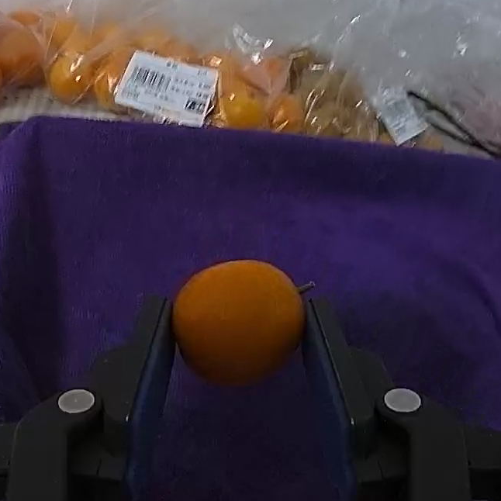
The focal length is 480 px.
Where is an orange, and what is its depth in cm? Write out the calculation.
Location: (238, 317)
Edges: (178, 345), (300, 297)
Size in pixels = sqrt((300 - 178)**2 + (345 - 297)**2) = 131 px
Physical size ~ 3.1 cm
Depth = focal length * physical size / size in pixels = 480 * 3.1 / 131 = 11.4 cm
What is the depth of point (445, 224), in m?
0.265
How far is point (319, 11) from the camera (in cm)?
33.2
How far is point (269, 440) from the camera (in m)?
0.150
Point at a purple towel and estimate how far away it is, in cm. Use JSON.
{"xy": [449, 265], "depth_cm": 24.0}
